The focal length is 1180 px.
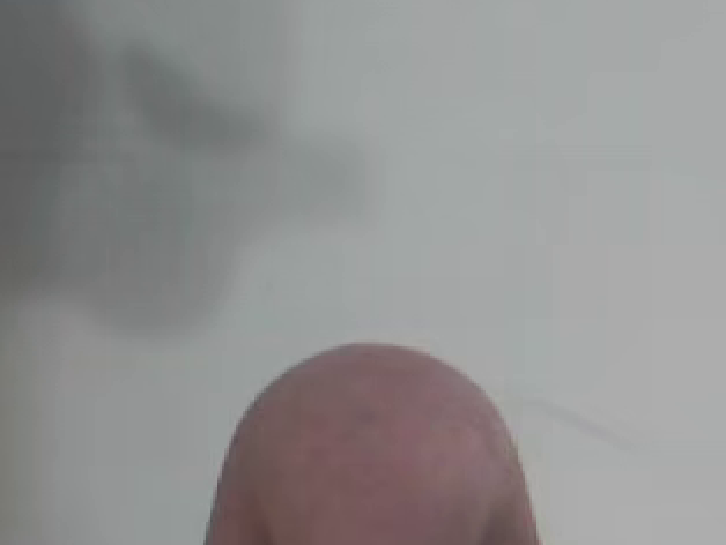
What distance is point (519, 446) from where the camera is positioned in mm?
374

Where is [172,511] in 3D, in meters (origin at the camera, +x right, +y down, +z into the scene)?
(-0.061, 0.076, 0.375)

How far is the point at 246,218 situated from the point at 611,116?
0.128 meters

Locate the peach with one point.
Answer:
[371, 539]

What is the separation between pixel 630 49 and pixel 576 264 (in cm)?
7.9

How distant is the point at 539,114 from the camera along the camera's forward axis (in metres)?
0.405

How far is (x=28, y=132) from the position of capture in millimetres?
414

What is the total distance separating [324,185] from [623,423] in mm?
126

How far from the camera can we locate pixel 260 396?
0.382 m

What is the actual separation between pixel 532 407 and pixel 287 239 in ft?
0.324

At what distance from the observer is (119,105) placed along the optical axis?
41.5 cm

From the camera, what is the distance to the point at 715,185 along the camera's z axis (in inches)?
15.52

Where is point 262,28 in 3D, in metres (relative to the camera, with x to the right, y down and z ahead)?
(-0.035, -0.085, 0.420)

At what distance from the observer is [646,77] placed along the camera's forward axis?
1.333 feet

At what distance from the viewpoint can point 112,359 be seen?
0.390 metres
